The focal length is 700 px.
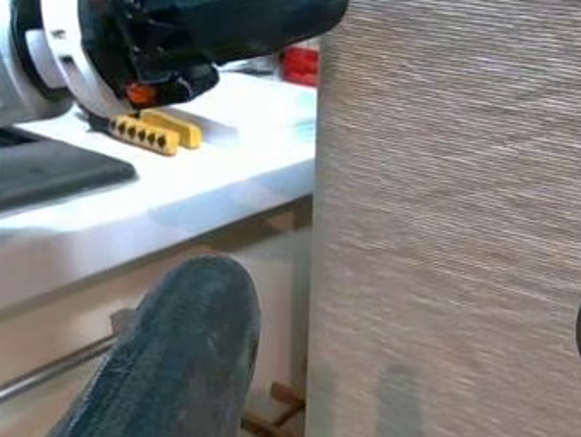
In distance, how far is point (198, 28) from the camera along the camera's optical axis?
0.971ft

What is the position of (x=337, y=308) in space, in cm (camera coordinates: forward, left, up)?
(35.1, -2.4, -4.6)

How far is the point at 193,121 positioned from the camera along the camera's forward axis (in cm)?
62.4

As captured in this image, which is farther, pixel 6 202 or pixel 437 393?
pixel 6 202

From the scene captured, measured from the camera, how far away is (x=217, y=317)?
8.5 cm

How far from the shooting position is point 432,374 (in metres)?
0.324

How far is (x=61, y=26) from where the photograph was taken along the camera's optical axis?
31.1 cm

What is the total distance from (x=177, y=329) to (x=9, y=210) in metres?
0.409

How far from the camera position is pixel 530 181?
26.5 cm

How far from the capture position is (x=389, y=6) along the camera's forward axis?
289 millimetres

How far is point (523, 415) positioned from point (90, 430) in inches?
10.63

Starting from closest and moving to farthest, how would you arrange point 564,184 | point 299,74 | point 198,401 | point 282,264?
point 198,401 < point 564,184 < point 282,264 < point 299,74

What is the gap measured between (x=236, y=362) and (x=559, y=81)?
202 millimetres

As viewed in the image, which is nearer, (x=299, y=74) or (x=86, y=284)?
(x=86, y=284)

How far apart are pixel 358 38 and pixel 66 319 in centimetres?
28.4

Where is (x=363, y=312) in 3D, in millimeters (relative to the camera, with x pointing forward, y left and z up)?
(342, -37, -47)

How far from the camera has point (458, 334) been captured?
30.8 centimetres

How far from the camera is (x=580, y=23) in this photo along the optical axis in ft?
0.777

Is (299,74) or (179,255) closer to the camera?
(179,255)

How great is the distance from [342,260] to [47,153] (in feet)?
0.901

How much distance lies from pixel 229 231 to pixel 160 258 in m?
0.068

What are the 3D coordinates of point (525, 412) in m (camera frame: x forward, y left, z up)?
(0.294, -0.104, -0.086)

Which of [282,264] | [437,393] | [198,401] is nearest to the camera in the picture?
[198,401]
